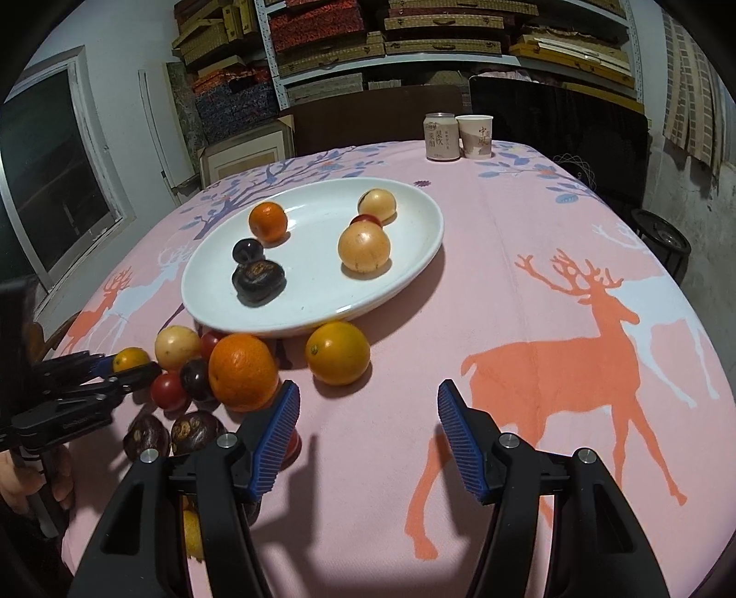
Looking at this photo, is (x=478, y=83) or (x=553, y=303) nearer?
(x=553, y=303)

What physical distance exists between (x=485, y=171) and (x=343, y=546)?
0.493m

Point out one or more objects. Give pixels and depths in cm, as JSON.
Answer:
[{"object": "white oval plate", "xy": [321, 303], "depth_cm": 21.5}, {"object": "can", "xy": [441, 136], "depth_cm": 42.3}, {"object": "paper cup", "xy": [475, 135], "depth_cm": 41.4}, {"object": "yellow orange", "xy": [337, 352], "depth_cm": 15.0}]

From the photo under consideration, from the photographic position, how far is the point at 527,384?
0.480 feet

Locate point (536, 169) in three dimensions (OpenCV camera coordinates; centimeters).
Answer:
(28.5, -24.7, 37.7)

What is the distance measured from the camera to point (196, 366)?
16.2 cm

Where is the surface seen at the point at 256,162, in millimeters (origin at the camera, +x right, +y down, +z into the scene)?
(-603, -806, 1264)

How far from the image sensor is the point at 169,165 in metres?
1.143

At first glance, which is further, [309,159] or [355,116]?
[355,116]

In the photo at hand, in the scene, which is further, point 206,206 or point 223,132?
point 223,132

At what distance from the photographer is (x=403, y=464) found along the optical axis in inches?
5.09

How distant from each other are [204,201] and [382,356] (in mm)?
600

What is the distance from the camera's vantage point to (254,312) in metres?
0.220

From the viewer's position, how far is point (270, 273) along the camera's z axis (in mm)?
223

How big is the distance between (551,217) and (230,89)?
5.825 feet

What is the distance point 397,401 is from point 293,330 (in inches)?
2.92

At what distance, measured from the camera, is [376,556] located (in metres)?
0.096

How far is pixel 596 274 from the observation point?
19.3 cm
